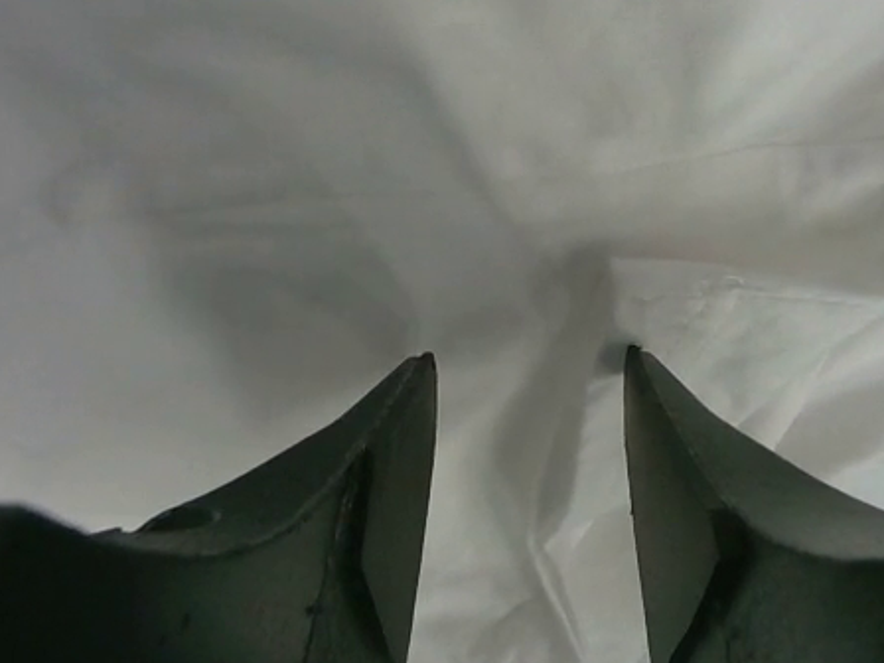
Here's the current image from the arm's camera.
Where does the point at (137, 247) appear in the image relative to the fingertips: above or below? above
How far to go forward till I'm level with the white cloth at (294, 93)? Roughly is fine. 1 inch
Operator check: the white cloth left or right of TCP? left
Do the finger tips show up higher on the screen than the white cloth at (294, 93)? no
